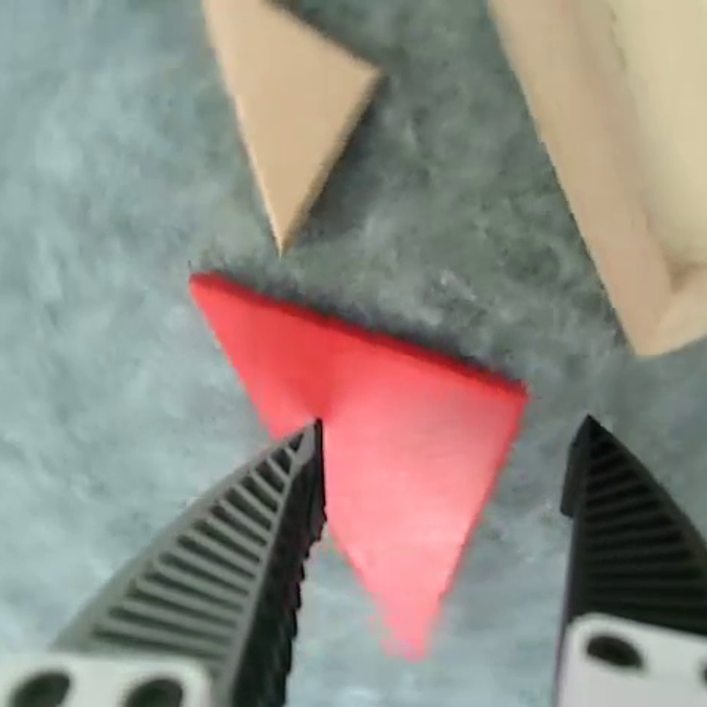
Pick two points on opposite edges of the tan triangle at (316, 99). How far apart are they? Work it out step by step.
True span ≈ 2.5 cm
Edges: (238, 125), (379, 79)
Apparent span = √((379 - 238)² + (125 - 79)²) = 148 px
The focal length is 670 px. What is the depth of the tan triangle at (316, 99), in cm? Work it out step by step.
Depth = focal length · true span / apparent span = 670 · 2.5 / 148 = 11.3 cm
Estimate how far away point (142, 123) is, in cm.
12.1
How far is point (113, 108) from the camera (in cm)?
12.0
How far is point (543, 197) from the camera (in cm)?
12.6
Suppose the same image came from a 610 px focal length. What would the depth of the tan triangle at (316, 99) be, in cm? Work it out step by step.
Depth = focal length · true span / apparent span = 610 · 2.5 / 148 = 10.3 cm
